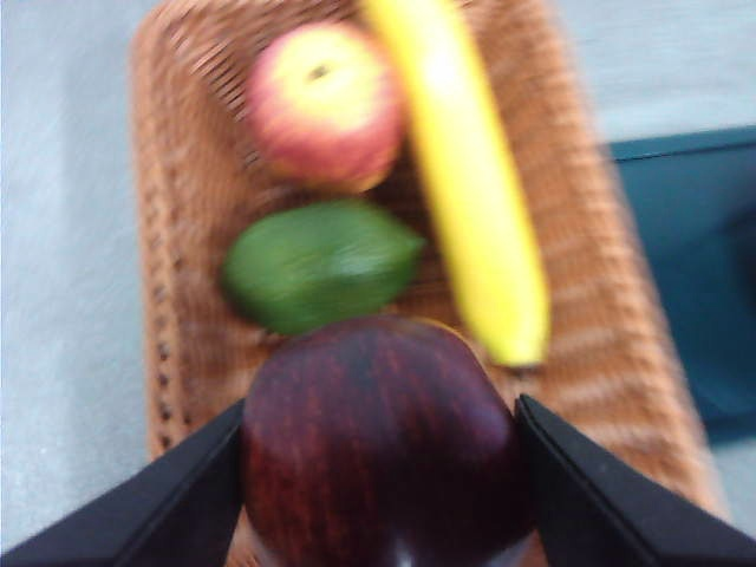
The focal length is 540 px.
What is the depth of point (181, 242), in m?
0.22
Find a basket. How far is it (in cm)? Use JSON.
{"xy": [177, 236], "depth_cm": 22.3}
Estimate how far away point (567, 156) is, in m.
0.24
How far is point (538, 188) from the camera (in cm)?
25.4
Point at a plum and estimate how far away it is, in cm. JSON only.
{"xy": [385, 444], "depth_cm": 9.0}
